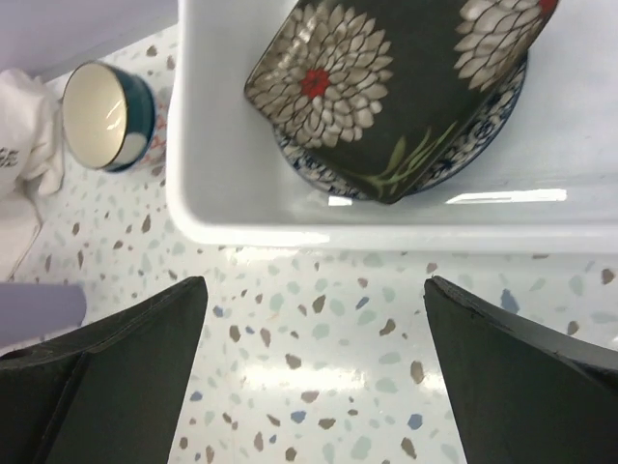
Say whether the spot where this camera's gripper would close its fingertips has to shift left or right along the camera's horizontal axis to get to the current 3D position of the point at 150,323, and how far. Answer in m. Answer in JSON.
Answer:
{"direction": "left", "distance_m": 0.043}

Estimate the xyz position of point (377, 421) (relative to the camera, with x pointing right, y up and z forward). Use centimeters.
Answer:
(5.8, -17.5, 36.0)

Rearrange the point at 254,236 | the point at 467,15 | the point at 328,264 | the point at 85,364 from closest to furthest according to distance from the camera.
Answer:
the point at 85,364, the point at 254,236, the point at 467,15, the point at 328,264

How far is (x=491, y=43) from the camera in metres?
0.277

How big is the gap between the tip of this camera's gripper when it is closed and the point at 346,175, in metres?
0.168

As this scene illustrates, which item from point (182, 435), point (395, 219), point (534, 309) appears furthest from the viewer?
point (182, 435)

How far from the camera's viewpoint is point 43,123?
1.758 feet

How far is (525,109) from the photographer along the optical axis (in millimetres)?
319

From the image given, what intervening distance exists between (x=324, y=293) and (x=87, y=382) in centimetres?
31.9

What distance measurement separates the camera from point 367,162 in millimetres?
307

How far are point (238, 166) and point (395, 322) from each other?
0.203 meters

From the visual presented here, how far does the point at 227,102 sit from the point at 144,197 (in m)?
0.231

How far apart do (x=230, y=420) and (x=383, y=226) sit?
1.074ft

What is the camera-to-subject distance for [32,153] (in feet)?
1.765

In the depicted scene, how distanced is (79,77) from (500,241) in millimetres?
453

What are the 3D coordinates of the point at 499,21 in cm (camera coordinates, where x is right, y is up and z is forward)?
(13.4, 15.8, 27.5)

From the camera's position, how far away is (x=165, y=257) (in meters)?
0.474

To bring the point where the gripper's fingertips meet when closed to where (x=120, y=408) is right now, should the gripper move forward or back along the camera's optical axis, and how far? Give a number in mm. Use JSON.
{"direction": "back", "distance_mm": 63}

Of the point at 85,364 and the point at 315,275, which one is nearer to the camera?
the point at 85,364

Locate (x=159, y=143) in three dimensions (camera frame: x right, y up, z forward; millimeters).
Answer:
(-179, 107, 431)

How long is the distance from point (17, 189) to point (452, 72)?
0.636m

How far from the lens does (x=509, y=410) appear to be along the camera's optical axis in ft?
0.274

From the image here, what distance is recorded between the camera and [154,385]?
0.339 ft

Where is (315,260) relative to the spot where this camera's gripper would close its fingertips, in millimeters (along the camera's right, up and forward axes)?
(0, -5, 243)

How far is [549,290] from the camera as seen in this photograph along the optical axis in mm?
308

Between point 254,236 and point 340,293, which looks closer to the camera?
point 254,236

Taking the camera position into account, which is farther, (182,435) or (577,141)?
(182,435)
